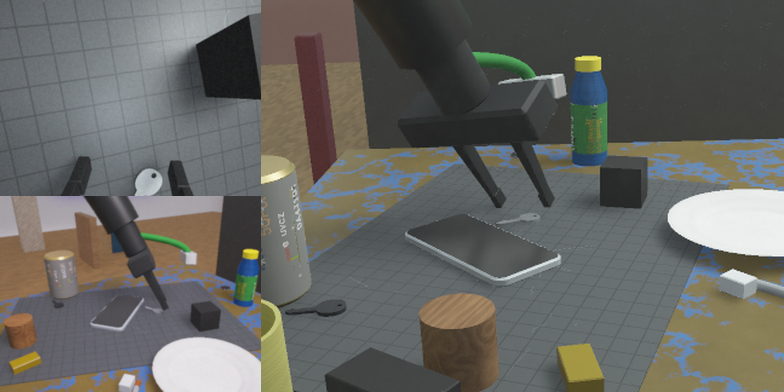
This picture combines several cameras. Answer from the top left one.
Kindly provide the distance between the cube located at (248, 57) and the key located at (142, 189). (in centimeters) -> 10.6
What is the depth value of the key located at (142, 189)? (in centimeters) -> 10.3
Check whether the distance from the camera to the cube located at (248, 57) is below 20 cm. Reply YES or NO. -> YES
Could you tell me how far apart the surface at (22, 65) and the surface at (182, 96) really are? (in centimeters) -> 11.3
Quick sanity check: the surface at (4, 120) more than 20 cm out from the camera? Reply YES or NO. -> NO
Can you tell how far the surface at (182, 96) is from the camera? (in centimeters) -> 10.8
